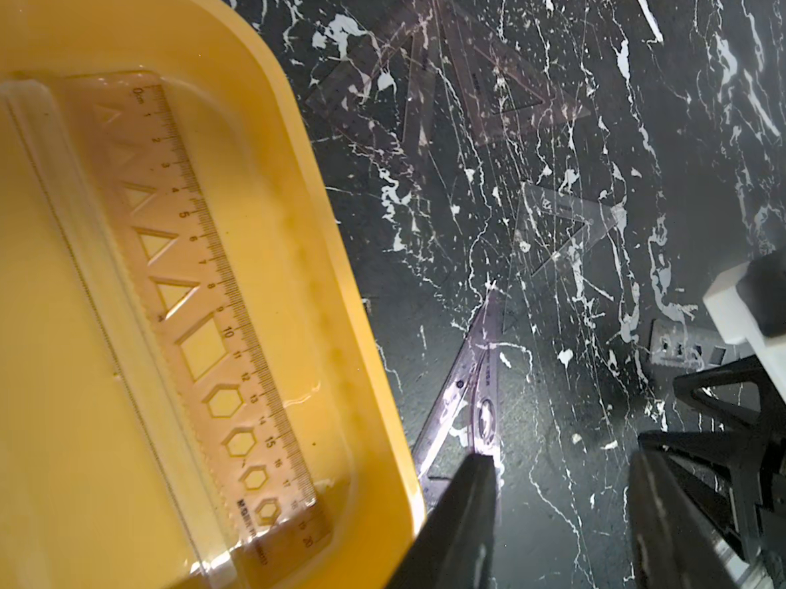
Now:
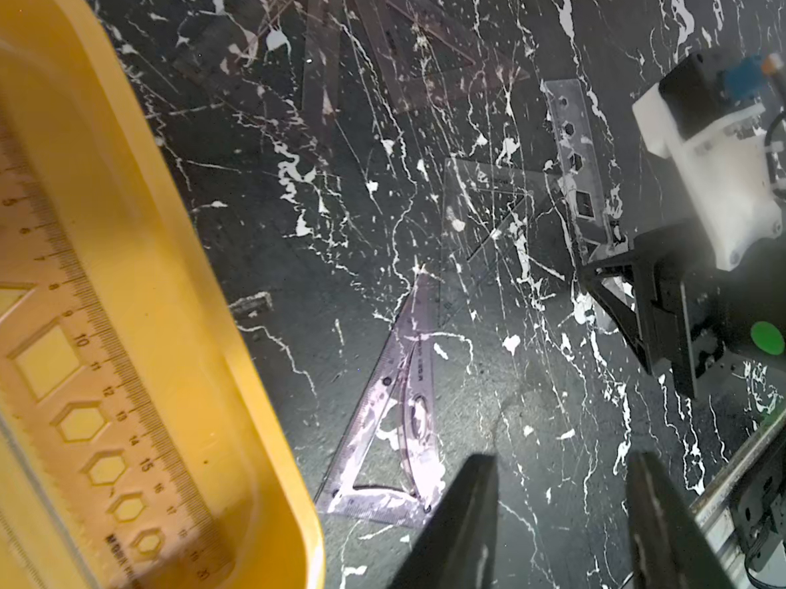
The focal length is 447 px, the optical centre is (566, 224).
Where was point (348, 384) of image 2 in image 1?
[428, 384]
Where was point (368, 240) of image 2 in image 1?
[449, 257]
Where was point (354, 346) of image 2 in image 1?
[434, 350]
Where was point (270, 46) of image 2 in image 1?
[381, 87]
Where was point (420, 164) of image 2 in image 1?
[495, 191]
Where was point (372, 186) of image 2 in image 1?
[455, 209]
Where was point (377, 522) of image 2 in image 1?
hidden
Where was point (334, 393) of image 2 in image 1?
[416, 391]
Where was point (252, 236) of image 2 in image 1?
[358, 249]
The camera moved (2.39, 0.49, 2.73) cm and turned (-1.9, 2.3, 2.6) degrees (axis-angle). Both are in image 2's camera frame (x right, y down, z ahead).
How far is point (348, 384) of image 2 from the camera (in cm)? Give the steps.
In image 1: (428, 384)
Lens distortion: small, but non-square pixels can throw off triangulation
Depth ~ 21.4 cm
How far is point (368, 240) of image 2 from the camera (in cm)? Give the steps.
In image 1: (449, 257)
Lens distortion: small
Corrected for the turn = (449, 257) rotated by (1.9, -2.3, -2.6) degrees = (431, 248)
Disparity in x = 431 - 368 = 63 px
Pixels from centre = 431 - 566 = -135 px
Depth = (focal length * move right - pixels from centre * move ahead) / disparity = (447 * 2.39 - (-135) * 2.73) / 63 = (1068.33 - (-368.55)) / 63 = 1436.88 / 63 = 22.8 cm
